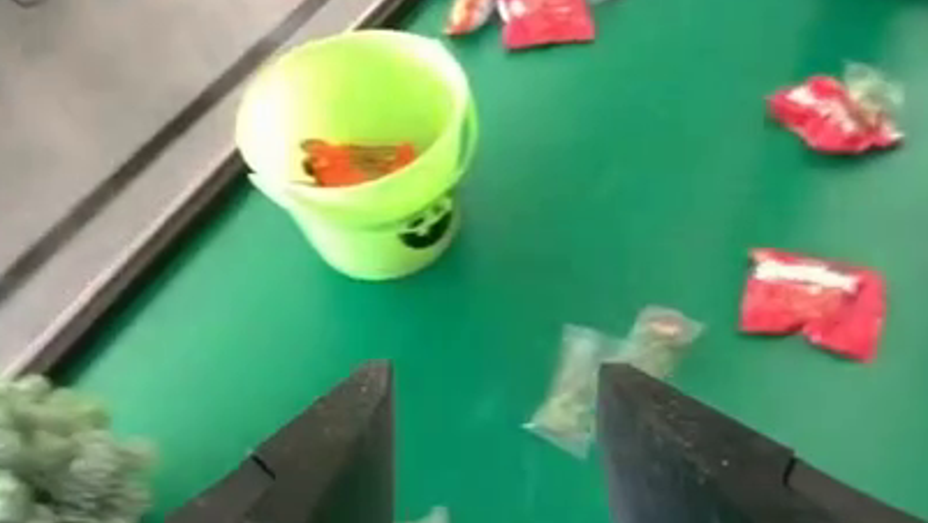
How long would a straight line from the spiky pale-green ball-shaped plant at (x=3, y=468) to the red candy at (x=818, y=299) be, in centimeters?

I get 45.9 cm.

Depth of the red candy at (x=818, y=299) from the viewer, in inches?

Its depth is about 18.2 in.

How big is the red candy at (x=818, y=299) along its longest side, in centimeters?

That's around 8.1 cm.

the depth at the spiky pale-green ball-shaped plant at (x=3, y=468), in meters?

Roughly 0.343 m from the viewpoint.

